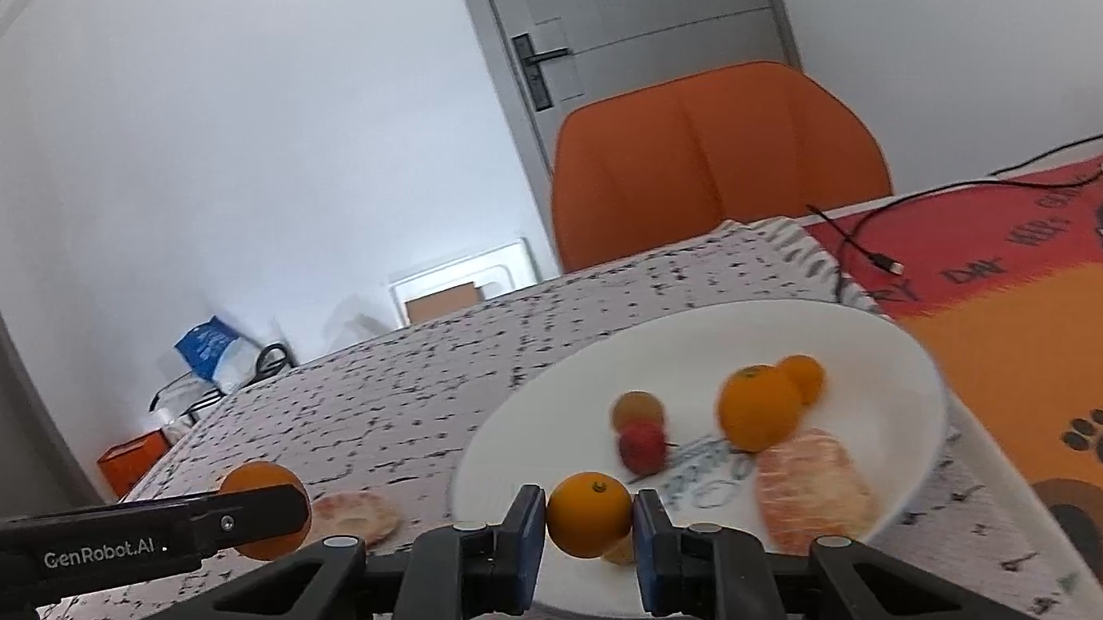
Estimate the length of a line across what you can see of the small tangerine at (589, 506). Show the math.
True span: about 1.9 cm
Opposite edges: (589, 472), (589, 558)
Apparent span = 558 - 472 = 86 px
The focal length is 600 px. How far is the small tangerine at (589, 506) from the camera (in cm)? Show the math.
Depth = focal length * true span / apparent span = 600 * 1.9 / 86 = 13.3 cm
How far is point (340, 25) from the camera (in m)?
1.485
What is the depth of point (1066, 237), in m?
0.346
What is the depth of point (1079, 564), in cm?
13.5
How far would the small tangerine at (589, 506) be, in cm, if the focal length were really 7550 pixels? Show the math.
Depth = focal length * true span / apparent span = 7550 * 1.9 / 86 = 166.8 cm
